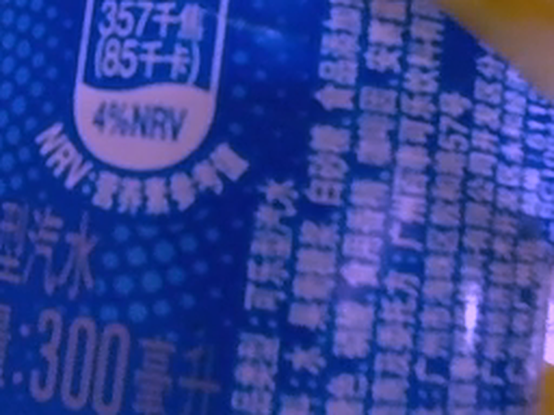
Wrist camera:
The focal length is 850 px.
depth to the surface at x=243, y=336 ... 2.2 inches
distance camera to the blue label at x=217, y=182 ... 2.1 inches
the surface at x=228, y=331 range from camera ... 2.2 inches
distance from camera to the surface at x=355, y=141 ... 2.2 inches
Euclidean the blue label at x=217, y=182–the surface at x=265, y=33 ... 0.4 inches
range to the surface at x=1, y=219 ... 2.3 inches
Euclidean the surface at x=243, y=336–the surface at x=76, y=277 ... 0.5 inches
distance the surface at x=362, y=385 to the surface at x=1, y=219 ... 1.1 inches
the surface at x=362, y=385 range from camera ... 2.2 inches
